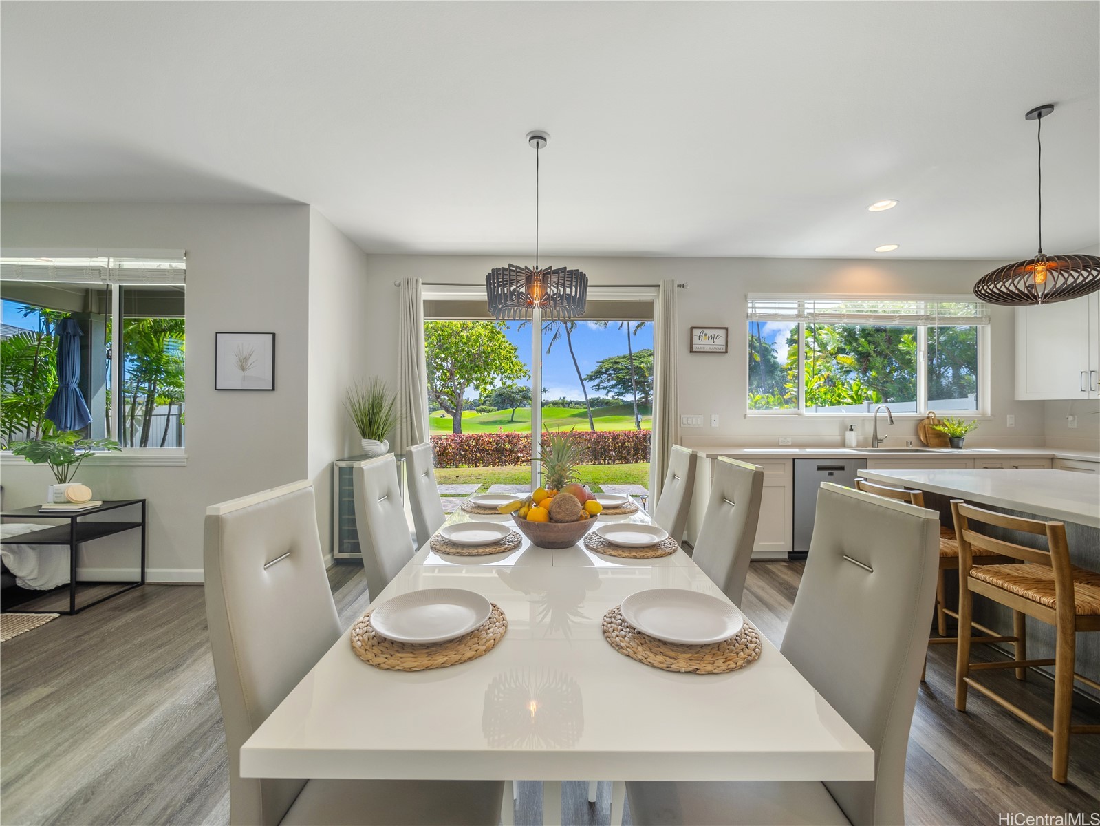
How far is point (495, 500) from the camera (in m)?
2.260
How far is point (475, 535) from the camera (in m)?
1.809
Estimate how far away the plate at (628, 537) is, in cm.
168.7
